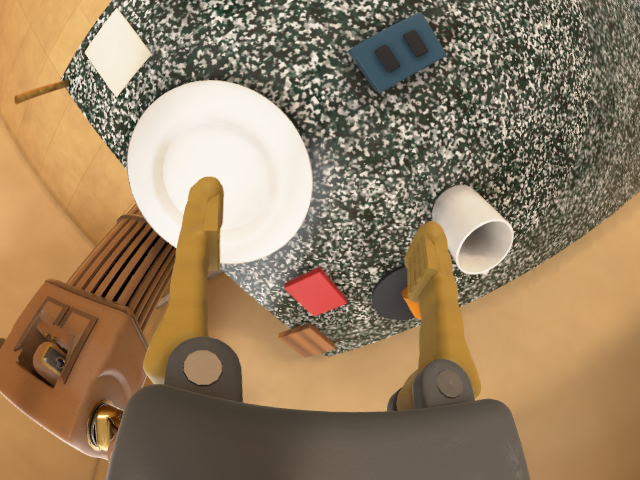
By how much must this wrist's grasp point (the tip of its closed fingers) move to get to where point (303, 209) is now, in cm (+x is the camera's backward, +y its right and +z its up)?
(-19.6, -2.2, 2.8)

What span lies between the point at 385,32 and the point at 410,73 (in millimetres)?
50

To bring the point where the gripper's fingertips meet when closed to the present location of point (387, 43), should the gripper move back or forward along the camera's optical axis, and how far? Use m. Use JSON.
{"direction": "forward", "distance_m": 0.071}

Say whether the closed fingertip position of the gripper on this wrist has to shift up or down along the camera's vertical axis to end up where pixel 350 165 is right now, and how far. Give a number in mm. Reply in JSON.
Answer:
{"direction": "up", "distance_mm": 82}

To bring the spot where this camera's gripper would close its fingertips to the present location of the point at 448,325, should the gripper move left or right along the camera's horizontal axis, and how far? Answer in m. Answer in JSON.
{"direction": "right", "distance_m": 0.044}

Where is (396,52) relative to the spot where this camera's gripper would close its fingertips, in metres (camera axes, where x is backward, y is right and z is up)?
(-0.076, 0.076, 0.179)

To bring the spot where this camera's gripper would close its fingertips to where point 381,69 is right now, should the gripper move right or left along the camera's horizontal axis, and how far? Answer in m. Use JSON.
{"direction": "right", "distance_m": 0.061}

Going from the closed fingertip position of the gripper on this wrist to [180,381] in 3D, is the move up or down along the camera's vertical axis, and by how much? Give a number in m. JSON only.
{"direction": "down", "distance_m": 0.041}

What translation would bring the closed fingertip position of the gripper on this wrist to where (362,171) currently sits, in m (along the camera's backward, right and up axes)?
(-0.184, 0.052, 0.075)

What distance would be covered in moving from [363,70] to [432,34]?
8.7 cm

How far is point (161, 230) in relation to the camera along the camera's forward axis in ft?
1.141

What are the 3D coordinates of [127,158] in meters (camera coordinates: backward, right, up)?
(-0.276, -0.258, 0.109)

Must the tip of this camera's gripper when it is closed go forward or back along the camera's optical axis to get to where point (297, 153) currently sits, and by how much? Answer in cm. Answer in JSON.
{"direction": "forward", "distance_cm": 15.3}

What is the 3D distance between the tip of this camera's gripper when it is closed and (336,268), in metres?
0.287

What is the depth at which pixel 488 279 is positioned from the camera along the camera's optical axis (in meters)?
0.442

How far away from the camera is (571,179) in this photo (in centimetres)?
30.7

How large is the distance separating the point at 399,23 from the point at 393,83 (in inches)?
2.64

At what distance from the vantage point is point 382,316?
0.481 m

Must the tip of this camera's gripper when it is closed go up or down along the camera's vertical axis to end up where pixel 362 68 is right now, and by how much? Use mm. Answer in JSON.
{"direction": "up", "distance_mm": 164}

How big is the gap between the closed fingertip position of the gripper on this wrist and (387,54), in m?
0.200
